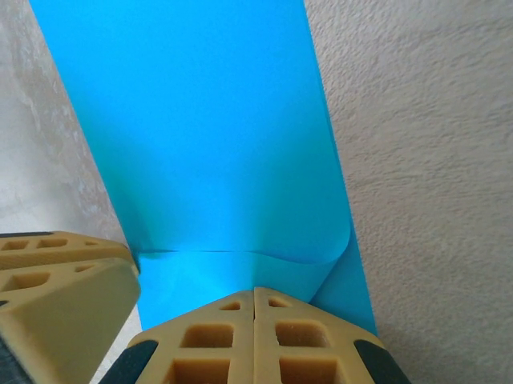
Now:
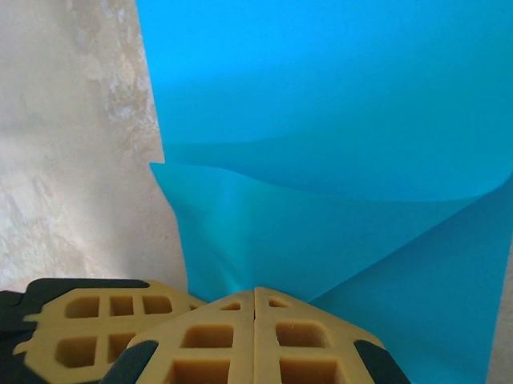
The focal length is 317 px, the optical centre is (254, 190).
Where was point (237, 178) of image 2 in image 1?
[181, 262]
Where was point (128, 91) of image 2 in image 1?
[92, 193]
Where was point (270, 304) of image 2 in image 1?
on the gripper
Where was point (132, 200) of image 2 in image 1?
hidden
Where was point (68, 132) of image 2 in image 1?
[56, 224]
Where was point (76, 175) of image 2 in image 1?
hidden
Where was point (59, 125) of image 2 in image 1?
[48, 218]
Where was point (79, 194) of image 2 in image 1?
hidden
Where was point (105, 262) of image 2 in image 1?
hidden
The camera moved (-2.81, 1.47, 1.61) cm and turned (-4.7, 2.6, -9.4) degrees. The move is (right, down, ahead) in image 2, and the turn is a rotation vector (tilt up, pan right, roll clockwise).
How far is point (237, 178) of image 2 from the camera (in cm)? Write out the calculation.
Match in image 1: (181, 262)
Lens distortion: small
Corrected for the turn = (181, 262) rotated by (4.7, -2.6, 9.4) degrees = (158, 222)
Parallax in x = 158 - 237 = -79 px
Pixels from centre = 158 - 254 = -96 px
Depth = (focal length * move right - pixels from centre * move ahead) / parallax = (317 * (-2.81) - (-96) * 1.61) / (-79) = (-890.77 - (-154.56)) / (-79) = -736.21 / (-79) = 9.3 cm
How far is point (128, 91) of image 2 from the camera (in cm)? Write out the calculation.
Match in image 1: (92, 193)
Lens distortion: small
Corrected for the turn = (92, 193) rotated by (4.7, -2.6, 9.4) degrees = (76, 138)
Parallax in x = 76 - 128 = -52 px
Pixels from centre = 76 - 254 = -178 px
Depth = (focal length * move right - pixels from centre * move ahead) / parallax = (317 * (-2.81) - (-178) * 1.61) / (-52) = (-890.77 - (-286.58)) / (-52) = -604.19 / (-52) = 11.6 cm
